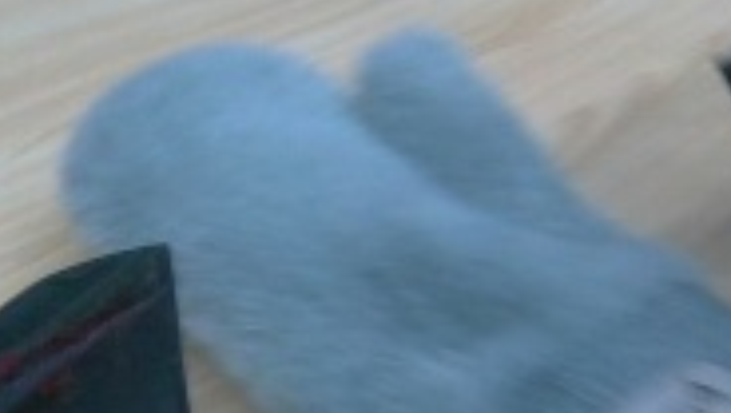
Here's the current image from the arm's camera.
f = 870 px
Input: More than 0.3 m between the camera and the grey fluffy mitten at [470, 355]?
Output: nope
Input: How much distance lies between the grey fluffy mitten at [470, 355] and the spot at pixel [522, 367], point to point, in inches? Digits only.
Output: 0.6
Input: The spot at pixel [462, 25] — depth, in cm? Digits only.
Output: 37.0
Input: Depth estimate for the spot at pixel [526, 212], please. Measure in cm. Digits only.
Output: 21.4
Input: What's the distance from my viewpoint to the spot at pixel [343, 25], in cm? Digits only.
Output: 37.2
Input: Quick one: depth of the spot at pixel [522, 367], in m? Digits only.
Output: 0.183
